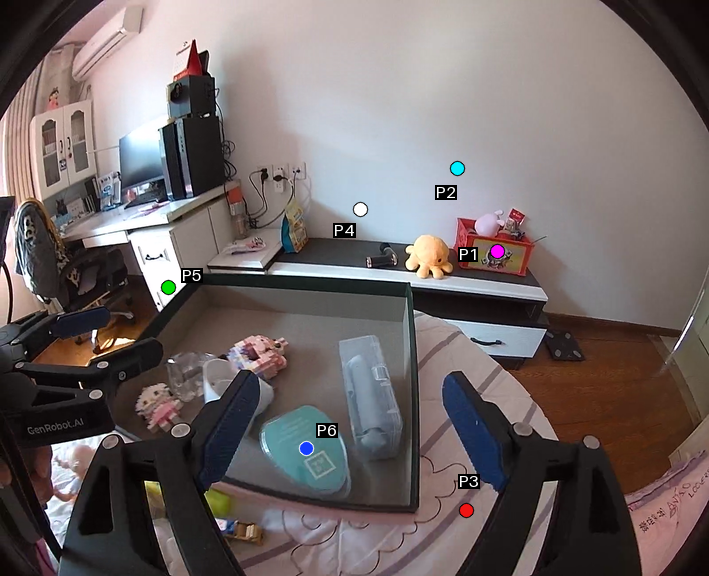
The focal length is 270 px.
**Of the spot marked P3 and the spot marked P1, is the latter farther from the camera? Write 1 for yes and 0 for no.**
1

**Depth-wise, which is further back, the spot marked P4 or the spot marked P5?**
spot marked P4

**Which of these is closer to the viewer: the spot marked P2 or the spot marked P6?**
spot marked P6

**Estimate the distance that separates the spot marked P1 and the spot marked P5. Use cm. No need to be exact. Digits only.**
144

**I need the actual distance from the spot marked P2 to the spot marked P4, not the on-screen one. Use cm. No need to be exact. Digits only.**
50

